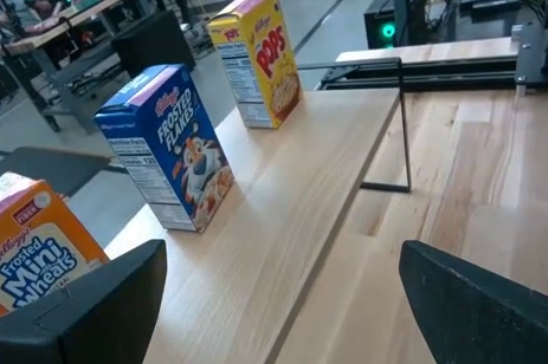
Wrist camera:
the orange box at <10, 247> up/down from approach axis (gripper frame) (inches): 2 down
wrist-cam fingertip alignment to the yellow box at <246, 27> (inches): 1 left, 3 up
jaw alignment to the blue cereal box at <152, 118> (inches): 3 left, 0 up
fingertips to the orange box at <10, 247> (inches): 7
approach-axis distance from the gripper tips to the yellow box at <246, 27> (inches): 11
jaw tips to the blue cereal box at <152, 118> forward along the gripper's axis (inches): 7
